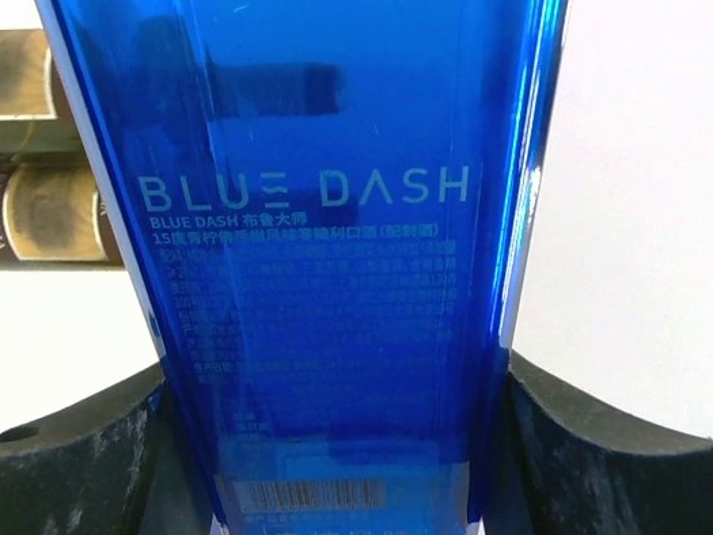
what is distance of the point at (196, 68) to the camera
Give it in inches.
3
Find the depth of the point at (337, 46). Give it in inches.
3
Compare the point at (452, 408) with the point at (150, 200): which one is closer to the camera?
point at (150, 200)
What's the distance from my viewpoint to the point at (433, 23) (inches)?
3
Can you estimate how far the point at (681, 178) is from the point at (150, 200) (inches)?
17
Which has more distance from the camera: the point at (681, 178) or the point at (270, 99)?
point at (681, 178)
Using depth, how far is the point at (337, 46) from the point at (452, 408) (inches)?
3
